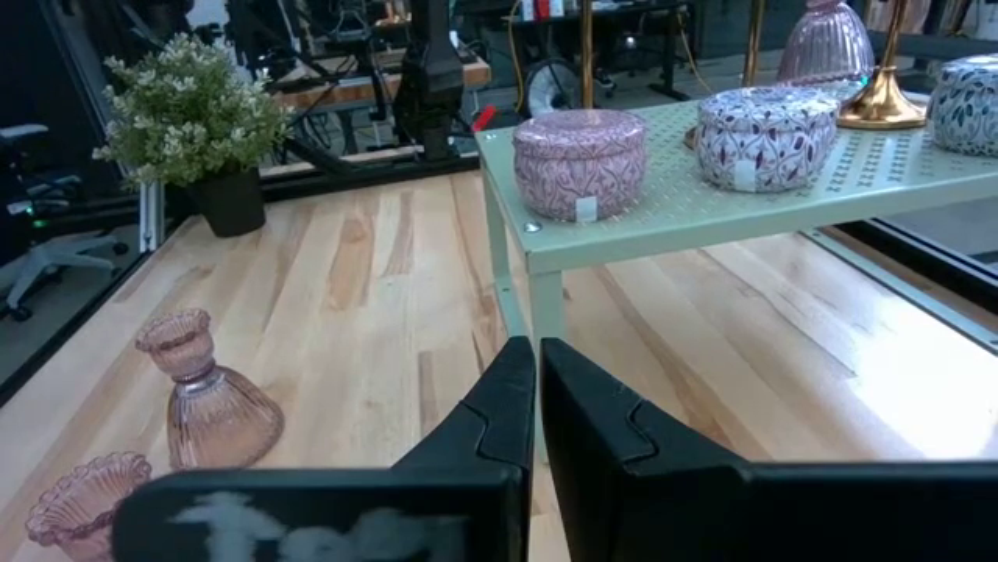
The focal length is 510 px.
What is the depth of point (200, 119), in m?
0.527
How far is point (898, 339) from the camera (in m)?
0.340
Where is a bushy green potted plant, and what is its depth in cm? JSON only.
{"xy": [198, 122], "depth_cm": 52.7}
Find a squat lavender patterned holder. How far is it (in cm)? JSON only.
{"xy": [580, 145], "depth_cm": 21.5}
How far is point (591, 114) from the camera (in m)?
0.248
